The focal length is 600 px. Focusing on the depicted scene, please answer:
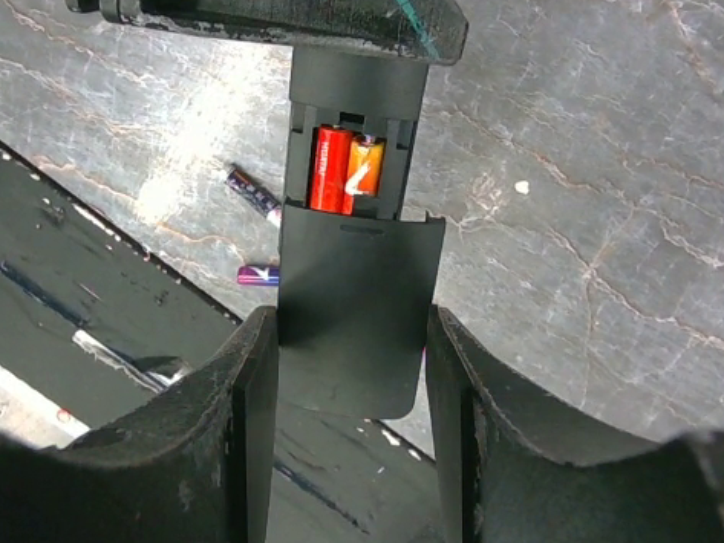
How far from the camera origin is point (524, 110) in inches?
11.23

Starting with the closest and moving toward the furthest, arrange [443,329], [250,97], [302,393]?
1. [443,329]
2. [302,393]
3. [250,97]

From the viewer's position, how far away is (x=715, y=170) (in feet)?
0.93

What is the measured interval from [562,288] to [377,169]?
0.558ft

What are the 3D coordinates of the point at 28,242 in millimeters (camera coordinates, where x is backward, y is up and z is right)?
(-332, 16, -187)

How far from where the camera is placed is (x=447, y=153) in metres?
0.29

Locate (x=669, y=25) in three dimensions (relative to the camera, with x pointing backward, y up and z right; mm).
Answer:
(-267, 113, 141)

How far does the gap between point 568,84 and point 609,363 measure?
146 millimetres

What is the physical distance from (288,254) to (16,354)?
0.941 feet

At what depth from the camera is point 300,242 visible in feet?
0.46

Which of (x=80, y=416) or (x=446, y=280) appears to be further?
(x=80, y=416)

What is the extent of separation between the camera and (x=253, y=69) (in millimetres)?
293

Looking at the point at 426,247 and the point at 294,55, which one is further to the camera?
the point at 294,55

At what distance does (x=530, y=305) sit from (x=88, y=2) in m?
0.25

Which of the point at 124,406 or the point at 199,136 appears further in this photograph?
the point at 124,406

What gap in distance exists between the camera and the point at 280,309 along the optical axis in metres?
0.15

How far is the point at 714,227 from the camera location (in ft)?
0.96

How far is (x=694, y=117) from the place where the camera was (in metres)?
0.28

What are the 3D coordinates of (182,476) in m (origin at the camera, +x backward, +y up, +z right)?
(-0.062, -0.021, -0.018)

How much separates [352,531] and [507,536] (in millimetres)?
323

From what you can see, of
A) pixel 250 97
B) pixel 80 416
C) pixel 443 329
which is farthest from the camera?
pixel 80 416

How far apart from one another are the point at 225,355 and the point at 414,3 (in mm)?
96

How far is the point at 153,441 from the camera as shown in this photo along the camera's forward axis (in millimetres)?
74
